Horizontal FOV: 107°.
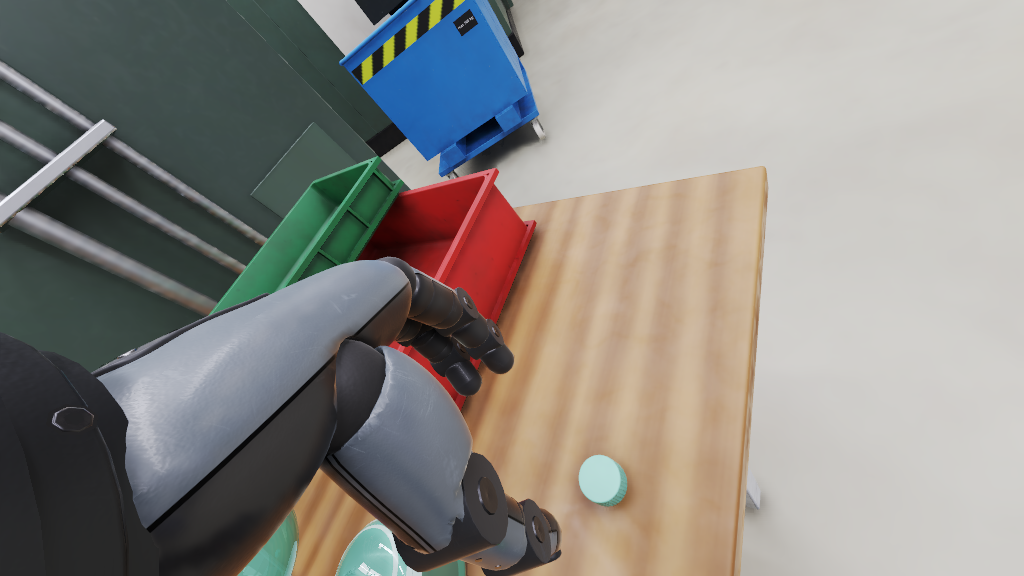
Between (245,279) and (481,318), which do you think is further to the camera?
(245,279)

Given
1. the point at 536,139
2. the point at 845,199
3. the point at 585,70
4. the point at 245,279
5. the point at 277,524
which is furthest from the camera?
the point at 585,70

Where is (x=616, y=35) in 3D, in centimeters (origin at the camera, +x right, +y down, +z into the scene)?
(70.9, -171.3, 258.0)

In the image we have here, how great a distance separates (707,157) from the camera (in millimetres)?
1531

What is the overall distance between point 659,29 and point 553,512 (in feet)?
9.184

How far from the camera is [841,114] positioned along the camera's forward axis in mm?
1312

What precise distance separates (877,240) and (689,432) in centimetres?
116.4

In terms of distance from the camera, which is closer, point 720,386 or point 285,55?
point 720,386

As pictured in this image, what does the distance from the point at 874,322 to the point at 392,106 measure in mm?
2218

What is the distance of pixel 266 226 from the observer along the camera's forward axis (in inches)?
32.77

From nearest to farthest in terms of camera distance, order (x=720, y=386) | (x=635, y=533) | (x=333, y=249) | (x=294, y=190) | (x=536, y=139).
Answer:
(x=635, y=533) → (x=720, y=386) → (x=333, y=249) → (x=294, y=190) → (x=536, y=139)

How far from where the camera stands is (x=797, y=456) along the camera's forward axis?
2.873 ft

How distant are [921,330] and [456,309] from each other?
121.4cm

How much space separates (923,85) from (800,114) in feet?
1.024

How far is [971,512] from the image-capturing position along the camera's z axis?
2.302 feet

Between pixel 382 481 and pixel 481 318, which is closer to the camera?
pixel 382 481

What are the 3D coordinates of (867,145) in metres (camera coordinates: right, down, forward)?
(1.122, -0.450, 1.200)

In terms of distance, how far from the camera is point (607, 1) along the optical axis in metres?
2.998

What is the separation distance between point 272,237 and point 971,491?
1330 mm

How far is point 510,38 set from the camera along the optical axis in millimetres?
3232

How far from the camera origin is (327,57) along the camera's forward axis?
3216 millimetres

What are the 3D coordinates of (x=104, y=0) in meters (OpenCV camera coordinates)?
(-0.689, -0.486, 0.643)

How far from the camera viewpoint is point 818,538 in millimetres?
787
